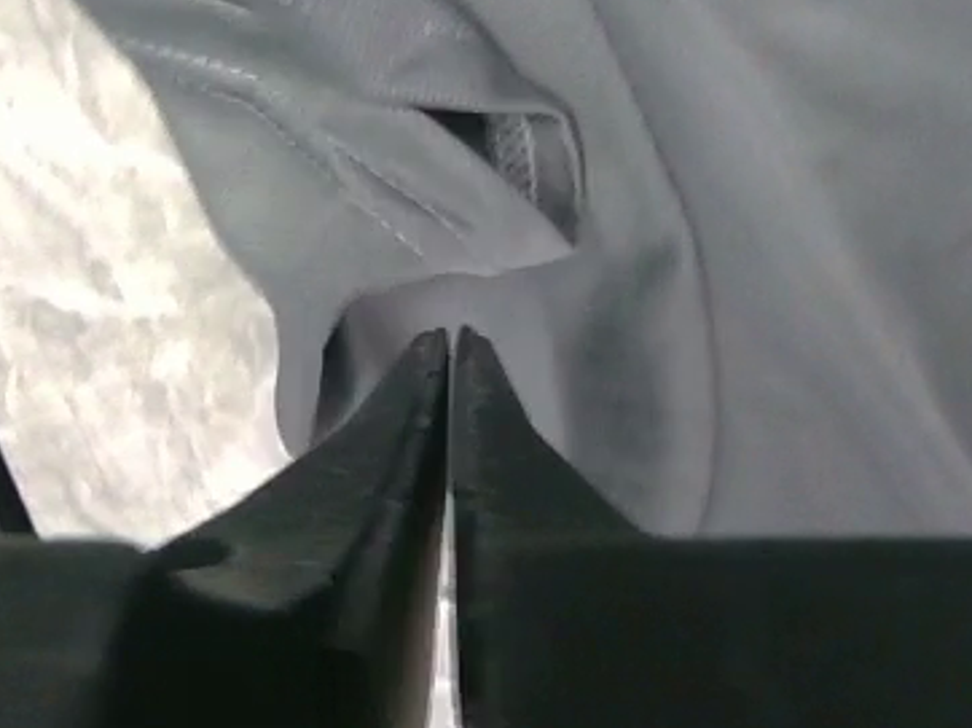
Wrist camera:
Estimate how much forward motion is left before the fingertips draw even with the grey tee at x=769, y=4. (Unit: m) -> About 0.053 m
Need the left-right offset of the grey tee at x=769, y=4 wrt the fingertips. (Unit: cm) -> Right by 4.9 cm
